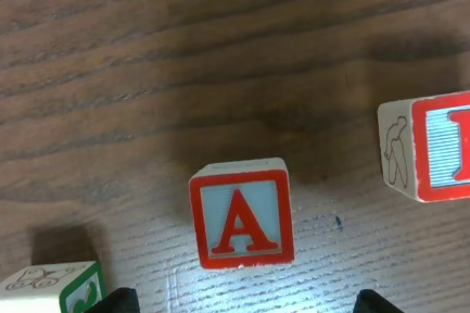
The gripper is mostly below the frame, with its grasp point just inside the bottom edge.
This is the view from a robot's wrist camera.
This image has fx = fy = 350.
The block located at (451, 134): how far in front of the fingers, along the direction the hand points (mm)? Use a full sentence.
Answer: The approach-axis offset between the TCP and the block located at (451, 134) is 24 millimeters.
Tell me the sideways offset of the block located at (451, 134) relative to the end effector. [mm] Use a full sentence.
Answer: The lateral shift required before the jaws line up with the block located at (451, 134) is 59 millimeters to the right.
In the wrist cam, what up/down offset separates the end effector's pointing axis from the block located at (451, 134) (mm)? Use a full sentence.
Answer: Relative to where the jaws point in the wrist view, the block located at (451, 134) is 41 millimeters up.
